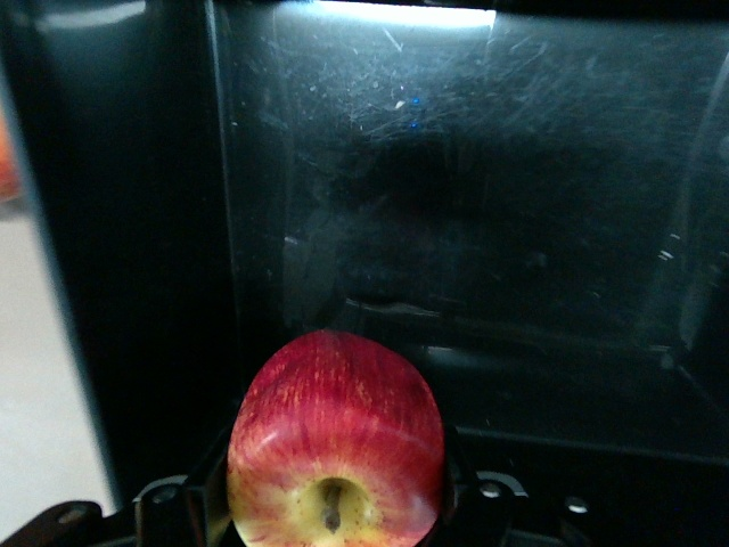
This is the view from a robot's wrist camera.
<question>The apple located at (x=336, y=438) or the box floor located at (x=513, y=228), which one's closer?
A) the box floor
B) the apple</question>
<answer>B</answer>
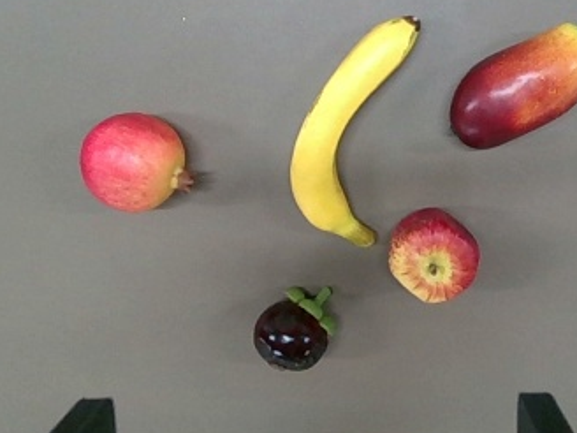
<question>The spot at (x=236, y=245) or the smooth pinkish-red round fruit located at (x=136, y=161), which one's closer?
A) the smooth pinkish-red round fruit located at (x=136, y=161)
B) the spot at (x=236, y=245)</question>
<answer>A</answer>
